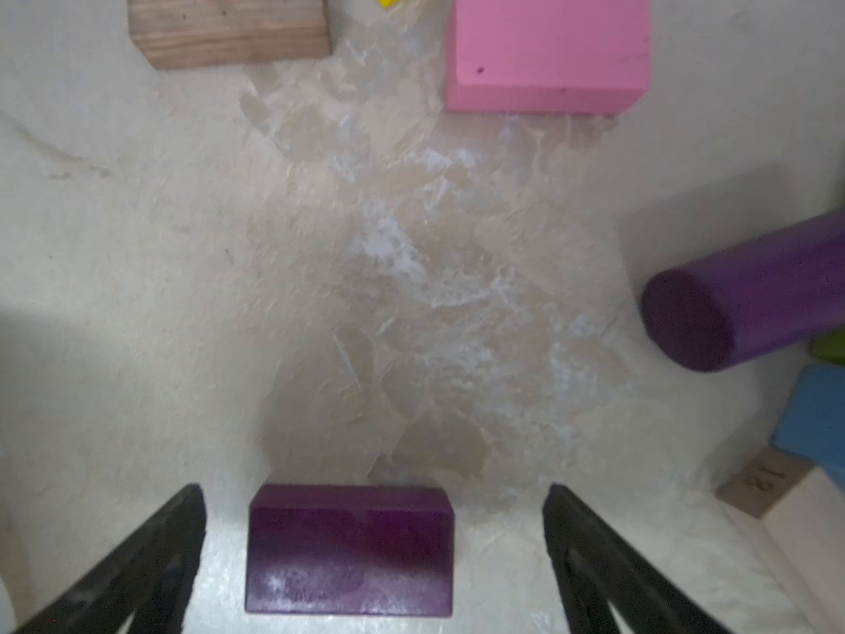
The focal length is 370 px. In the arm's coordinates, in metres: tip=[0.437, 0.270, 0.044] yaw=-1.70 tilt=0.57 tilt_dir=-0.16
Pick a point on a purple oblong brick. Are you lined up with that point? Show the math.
Purple oblong brick: at (350, 548)
Spot straight below the gripper: (376, 496)
Offset right in the image ≈ -0.007 m
Offset up in the image ≈ -0.013 m
Image right, in the arm's axes = (cos(yaw), sin(yaw)) = (cos(-1.70), sin(-1.70)) = (-0.129, -0.992)
Image up, in the arm's axes = (-sin(yaw), cos(yaw)) = (0.992, -0.129)
Move = offset right × image right + offset up × image up = -0.007 × (-0.129, -0.992) + (-0.013) × (0.992, -0.129) = (-0.012, 0.009) m
Target = tip + move = (0.437, 0.270) + (-0.012, 0.009) = (0.425, 0.279) m
Distance to move = √((-0.012)² + 0.009²) = 0.015 m
Lined up (within 0.02 m)? 0.015 < 0.02, so yes
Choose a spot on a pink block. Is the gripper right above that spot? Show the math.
Pink block: at (545, 50)
Spot straight below the gripper: (376, 496)
Offset right in the image ≈ 0.050 m
Offset up in the image ≈ 0.125 m
Image right, in the arm's axes = (cos(yaw), sin(yaw)) = (cos(-1.70), sin(-1.70)) = (-0.129, -0.992)
Image up, in the arm's axes = (-sin(yaw), cos(yaw)) = (0.992, -0.129)
Move = offset right × image right + offset up × image up = 0.050 × (-0.129, -0.992) + 0.125 × (0.992, -0.129) = (0.118, -0.066) m
Target = tip + move = (0.437, 0.270) + (0.118, -0.066) = (0.555, 0.204) m
Distance to move = √(0.118² + (-0.066)²) = 0.135 m
Lined up (within 0.02 m)? 0.135 ≥ 0.02, so no
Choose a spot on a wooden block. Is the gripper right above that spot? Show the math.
Wooden block: at (229, 24)
Spot straight below the gripper: (376, 496)
Offset right in the image ≈ -0.045 m
Offset up in the image ≈ 0.131 m
Image right, in the arm's axes = (cos(yaw), sin(yaw)) = (cos(-1.70), sin(-1.70)) = (-0.129, -0.992)
Image up, in the arm's axes = (-sin(yaw), cos(yaw)) = (0.992, -0.129)
Move = offset right × image right + offset up × image up = -0.045 × (-0.129, -0.992) + 0.131 × (0.992, -0.129) = (0.136, 0.028) m
Target = tip + move = (0.437, 0.270) + (0.136, 0.028) = (0.573, 0.298) m
Distance to move = √(0.136² + 0.028²) = 0.139 m
Lined up (within 0.02 m)? 0.139 ≥ 0.02, so no
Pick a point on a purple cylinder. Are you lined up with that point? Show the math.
Purple cylinder: at (773, 287)
Spot straight below the gripper: (376, 496)
Offset right in the image ≈ 0.105 m
Offset up in the image ≈ 0.056 m
Image right, in the arm's axes = (cos(yaw), sin(yaw)) = (cos(-1.70), sin(-1.70)) = (-0.129, -0.992)
Image up, in the arm's axes = (-sin(yaw), cos(yaw)) = (0.992, -0.129)
Move = offset right × image right + offset up × image up = 0.105 × (-0.129, -0.992) + 0.056 × (0.992, -0.129) = (0.042, -0.111) m
Target = tip + move = (0.437, 0.270) + (0.042, -0.111) = (0.479, 0.159) m
Distance to move = √(0.042² + (-0.111)²) = 0.119 m
Lined up (within 0.02 m)? 0.119 ≥ 0.02, so no
